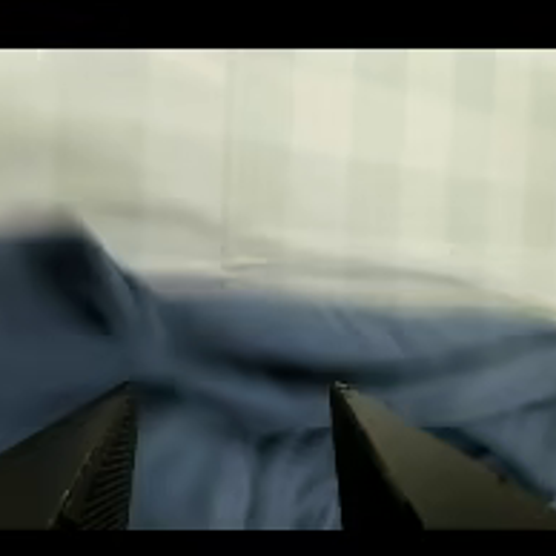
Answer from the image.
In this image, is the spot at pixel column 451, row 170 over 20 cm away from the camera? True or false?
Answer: true
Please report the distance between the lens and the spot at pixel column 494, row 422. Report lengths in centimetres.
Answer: 43.7 cm
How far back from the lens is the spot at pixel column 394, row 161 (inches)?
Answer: 15.0 in
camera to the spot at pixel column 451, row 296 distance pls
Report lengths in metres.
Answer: 0.410 m
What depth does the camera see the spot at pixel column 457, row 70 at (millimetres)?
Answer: 411 mm
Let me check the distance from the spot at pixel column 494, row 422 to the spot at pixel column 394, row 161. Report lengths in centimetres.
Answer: 17.9 cm
